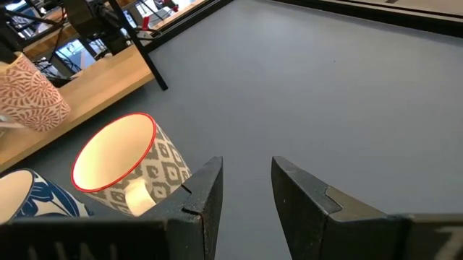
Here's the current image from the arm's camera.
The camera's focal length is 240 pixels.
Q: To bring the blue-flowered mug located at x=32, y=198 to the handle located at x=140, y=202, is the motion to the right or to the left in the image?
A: right
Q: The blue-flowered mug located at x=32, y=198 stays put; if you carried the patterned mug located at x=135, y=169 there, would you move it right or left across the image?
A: left
